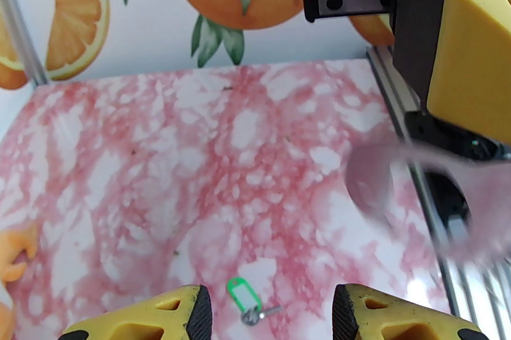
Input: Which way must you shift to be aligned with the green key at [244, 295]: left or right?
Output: left
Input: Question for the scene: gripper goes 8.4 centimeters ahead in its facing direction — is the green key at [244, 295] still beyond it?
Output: yes
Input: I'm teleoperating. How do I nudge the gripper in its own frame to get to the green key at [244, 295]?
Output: left 1.4 centimeters, down 24.6 centimeters, forward 17.3 centimeters
